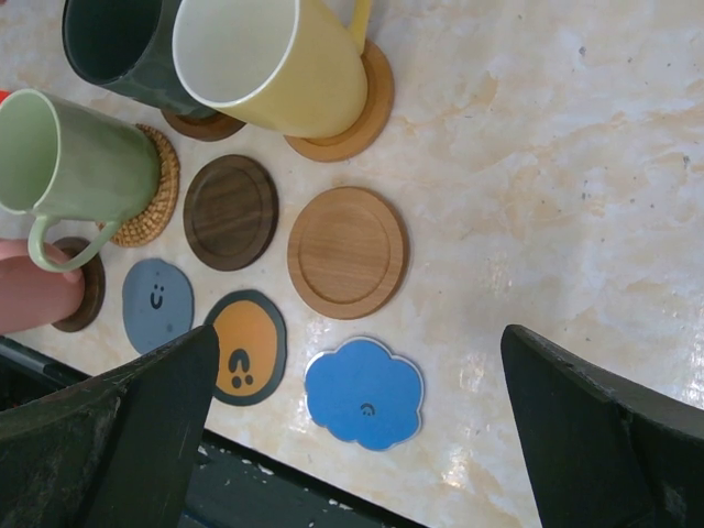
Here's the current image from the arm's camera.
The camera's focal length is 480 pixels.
Let me know the depth of point (162, 277). I need it in inches. Digits only. 16.0
What distance separates point (691, 75) from the camera (inches)? Digits only. 9.5
Work out how far point (691, 75) is from point (34, 381). I need it in inches. Digits only. 22.8
I want to know how far point (34, 381) is from the camera. I need it in inches. Digits only. 18.5
What distance is there between point (151, 243) and point (183, 151) (inches)? Digits only. 3.3
Tell me the distance between the camera and point (151, 243). I need it in inches. Digits only. 16.3
